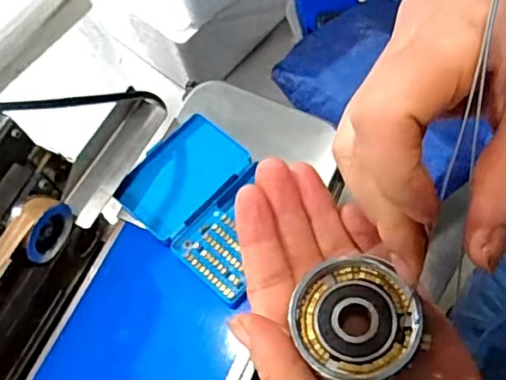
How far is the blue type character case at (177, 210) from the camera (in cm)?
46.7
